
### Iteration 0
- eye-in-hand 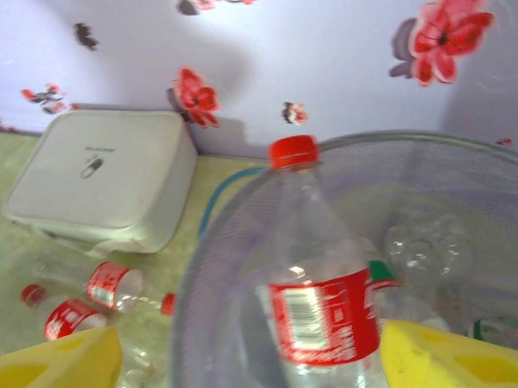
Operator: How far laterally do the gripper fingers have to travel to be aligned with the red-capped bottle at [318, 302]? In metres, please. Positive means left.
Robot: -0.038

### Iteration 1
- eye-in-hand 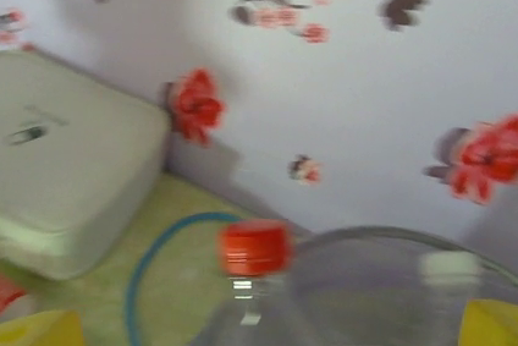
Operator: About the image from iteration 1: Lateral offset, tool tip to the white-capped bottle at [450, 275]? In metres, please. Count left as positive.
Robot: -0.110
